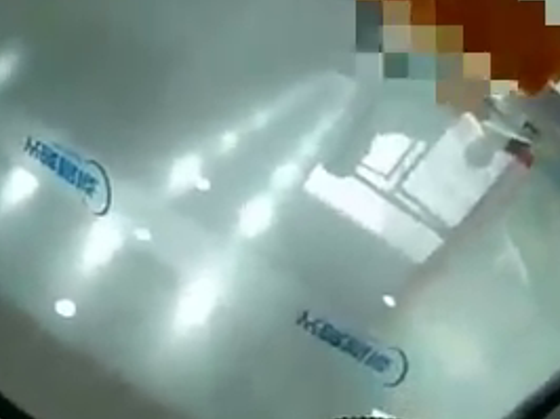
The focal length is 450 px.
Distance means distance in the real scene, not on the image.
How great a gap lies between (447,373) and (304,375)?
0.950ft

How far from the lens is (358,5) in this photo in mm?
604

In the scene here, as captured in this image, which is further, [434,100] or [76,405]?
[76,405]

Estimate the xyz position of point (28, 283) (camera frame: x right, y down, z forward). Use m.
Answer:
(-0.625, 0.145, 0.959)

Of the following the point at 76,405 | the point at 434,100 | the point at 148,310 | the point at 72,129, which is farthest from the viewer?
the point at 76,405

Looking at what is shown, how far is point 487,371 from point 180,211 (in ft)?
2.160

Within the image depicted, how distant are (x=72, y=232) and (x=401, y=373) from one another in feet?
2.401

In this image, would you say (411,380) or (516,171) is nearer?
(516,171)

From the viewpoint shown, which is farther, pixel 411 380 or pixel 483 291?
pixel 411 380

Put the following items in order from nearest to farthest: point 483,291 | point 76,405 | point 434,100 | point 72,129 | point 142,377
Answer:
1. point 434,100
2. point 483,291
3. point 72,129
4. point 142,377
5. point 76,405

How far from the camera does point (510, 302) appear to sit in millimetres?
698

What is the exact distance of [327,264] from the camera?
75.6 centimetres

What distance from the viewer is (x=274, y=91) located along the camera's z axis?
676 millimetres

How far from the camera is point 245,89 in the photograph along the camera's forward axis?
0.685 m

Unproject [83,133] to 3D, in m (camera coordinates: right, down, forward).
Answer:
(-0.372, -0.153, 0.776)

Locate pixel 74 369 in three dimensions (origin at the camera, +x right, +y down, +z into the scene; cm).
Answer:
(-56.2, 38.7, 104.0)

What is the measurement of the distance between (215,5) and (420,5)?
575 millimetres

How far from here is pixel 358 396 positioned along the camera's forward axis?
847 millimetres

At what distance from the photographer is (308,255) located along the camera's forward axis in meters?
0.758

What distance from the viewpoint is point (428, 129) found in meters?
0.640

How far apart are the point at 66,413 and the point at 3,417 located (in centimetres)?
35.2

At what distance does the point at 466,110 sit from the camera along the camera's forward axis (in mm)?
616

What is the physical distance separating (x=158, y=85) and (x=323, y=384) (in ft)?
2.135
